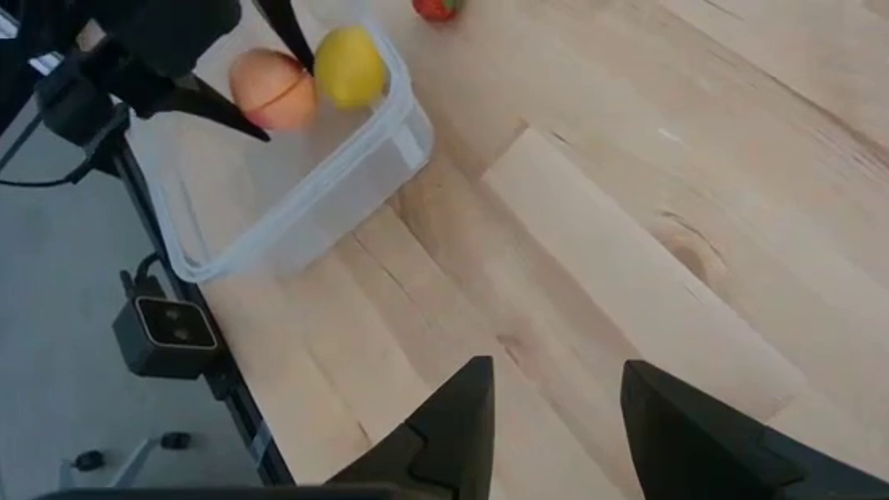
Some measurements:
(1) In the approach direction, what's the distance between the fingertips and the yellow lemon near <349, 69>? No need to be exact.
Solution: 24 cm
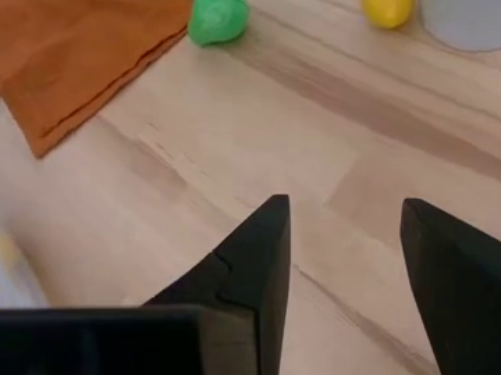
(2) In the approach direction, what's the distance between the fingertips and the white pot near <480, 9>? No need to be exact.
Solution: 22 cm
